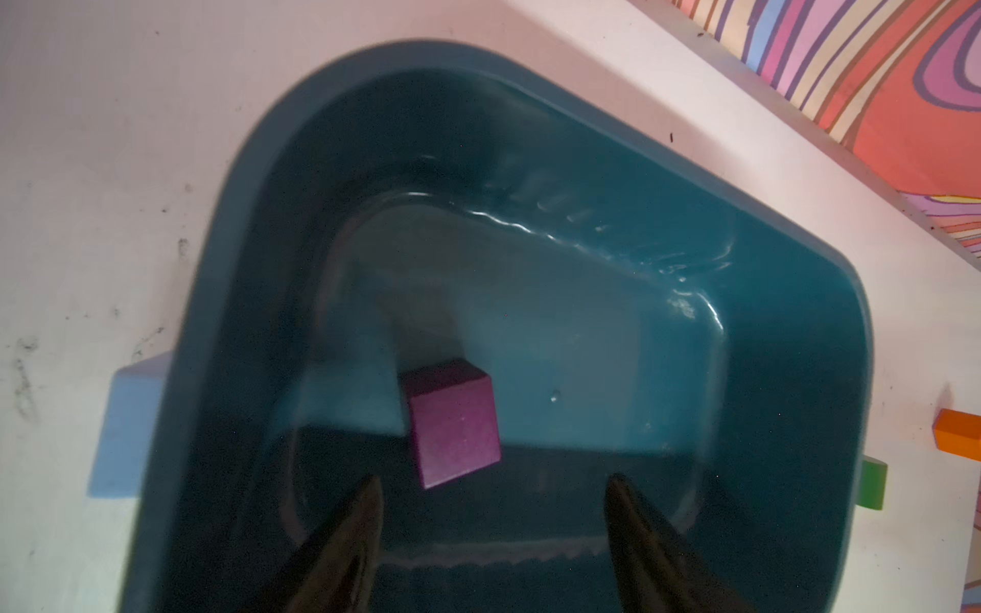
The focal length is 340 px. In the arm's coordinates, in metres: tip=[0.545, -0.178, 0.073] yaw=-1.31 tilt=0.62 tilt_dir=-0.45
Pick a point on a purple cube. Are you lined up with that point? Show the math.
Purple cube: at (447, 390)
Spot straight below the gripper: (466, 464)
Gap right in the picture ≈ -0.006 m
Gap up in the picture ≈ 0.023 m
Picture right, in the arm's axes = (cos(yaw), sin(yaw)) = (cos(-1.31), sin(-1.31)) = (0.258, -0.966)
Picture up, in the arm's axes = (-sin(yaw), cos(yaw)) = (0.966, 0.258)
Move = gap right × picture right + gap up × picture up = -0.006 × (0.258, -0.966) + 0.023 × (0.966, 0.258) = (0.021, 0.012) m
Goal = tip + move = (0.545, -0.178) + (0.021, 0.012) = (0.566, -0.166) m
Distance to move = √(0.021² + 0.012²) = 0.024 m
Lined up (within 0.02 m)? 0.024 ≥ 0.02, so no
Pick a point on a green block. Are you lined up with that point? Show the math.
Green block: at (873, 469)
Spot straight below the gripper: (466, 464)
Gap right in the picture ≈ 0.310 m
Gap up in the picture ≈ -0.066 m
Picture right, in the arm's axes = (cos(yaw), sin(yaw)) = (cos(-1.31), sin(-1.31)) = (0.258, -0.966)
Picture up, in the arm's axes = (-sin(yaw), cos(yaw)) = (0.966, 0.258)
Move = gap right × picture right + gap up × picture up = 0.310 × (0.258, -0.966) + (-0.066) × (0.966, 0.258) = (0.016, -0.316) m
Goal = tip + move = (0.545, -0.178) + (0.016, -0.316) = (0.561, -0.494) m
Distance to move = √(0.016² + (-0.316)²) = 0.316 m
Lined up (within 0.02 m)? 0.316 ≥ 0.02, so no
